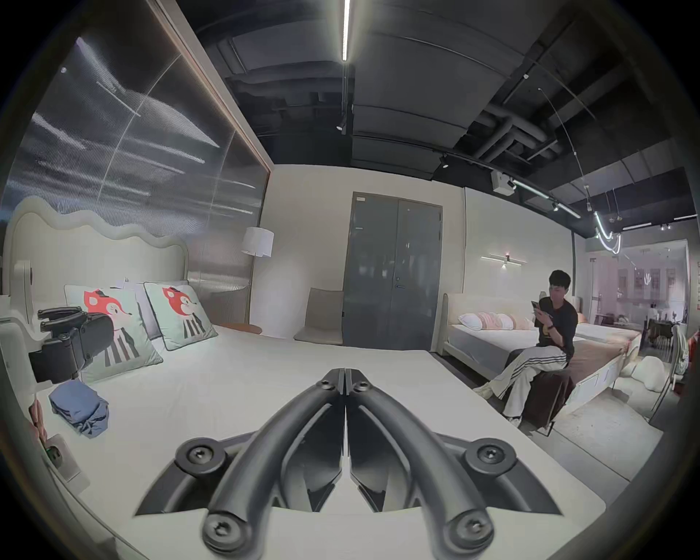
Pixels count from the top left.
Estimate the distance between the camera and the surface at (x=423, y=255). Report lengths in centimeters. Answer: about 300 centimetres
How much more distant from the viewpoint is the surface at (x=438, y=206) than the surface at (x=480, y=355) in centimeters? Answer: about 113 centimetres
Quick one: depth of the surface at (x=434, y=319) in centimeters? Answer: about 300 centimetres
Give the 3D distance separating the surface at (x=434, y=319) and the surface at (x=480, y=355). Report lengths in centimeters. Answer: about 114 centimetres
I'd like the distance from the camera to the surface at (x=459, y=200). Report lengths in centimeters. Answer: about 303 centimetres
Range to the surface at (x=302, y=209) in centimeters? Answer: about 294 centimetres
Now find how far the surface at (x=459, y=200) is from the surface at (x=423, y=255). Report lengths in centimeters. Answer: about 122 centimetres
